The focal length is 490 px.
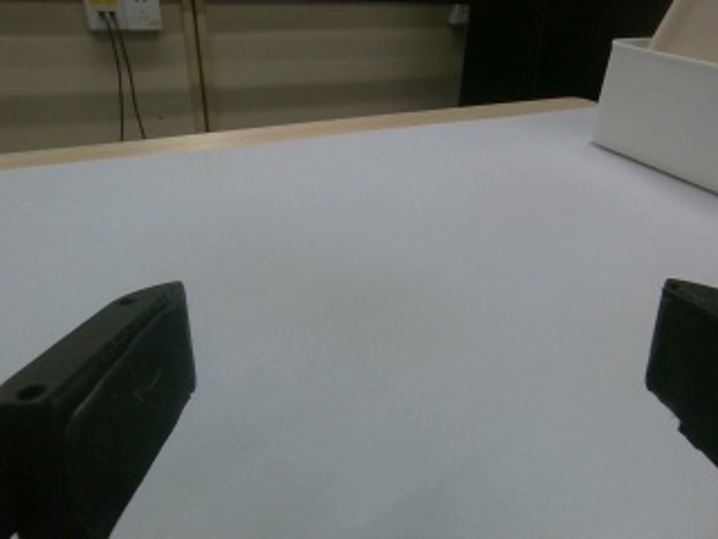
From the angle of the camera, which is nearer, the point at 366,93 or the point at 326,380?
the point at 326,380

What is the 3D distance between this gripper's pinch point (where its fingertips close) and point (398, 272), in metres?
0.168

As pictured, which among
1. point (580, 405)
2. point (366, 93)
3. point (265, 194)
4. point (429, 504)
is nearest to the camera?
point (429, 504)

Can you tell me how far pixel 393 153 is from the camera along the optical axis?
42.5cm

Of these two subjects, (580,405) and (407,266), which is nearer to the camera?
(580,405)

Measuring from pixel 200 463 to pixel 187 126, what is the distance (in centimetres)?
146.3

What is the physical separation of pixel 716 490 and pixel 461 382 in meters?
0.100

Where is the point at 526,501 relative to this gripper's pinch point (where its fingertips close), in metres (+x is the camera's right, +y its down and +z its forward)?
(0.046, 0.074, 0.055)

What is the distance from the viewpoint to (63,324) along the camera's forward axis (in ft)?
0.755

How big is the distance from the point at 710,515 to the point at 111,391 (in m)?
0.199

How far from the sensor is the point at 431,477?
0.576ft

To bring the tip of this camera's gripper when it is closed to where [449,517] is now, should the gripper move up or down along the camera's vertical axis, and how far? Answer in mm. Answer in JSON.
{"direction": "down", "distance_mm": 76}

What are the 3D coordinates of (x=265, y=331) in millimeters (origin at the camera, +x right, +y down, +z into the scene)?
(-44, 30, 235)

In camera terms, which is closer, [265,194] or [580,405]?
[580,405]

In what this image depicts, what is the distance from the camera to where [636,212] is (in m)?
0.365

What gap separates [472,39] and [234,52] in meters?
0.694

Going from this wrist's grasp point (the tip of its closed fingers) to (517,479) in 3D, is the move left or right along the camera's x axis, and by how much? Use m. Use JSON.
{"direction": "right", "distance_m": 0.045}

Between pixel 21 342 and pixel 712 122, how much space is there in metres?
0.486

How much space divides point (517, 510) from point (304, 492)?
0.074 m

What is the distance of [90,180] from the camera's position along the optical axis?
0.345 m

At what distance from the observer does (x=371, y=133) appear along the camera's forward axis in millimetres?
455

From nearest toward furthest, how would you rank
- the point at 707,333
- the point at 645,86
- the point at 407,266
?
the point at 707,333 < the point at 407,266 < the point at 645,86

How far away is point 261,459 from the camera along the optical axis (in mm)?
179

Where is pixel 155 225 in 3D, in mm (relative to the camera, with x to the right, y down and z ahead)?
(-126, -27, 305)

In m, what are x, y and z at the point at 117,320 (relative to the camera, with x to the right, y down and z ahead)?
(-0.037, 0.008, 0.076)

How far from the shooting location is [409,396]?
207 mm

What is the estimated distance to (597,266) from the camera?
299 millimetres
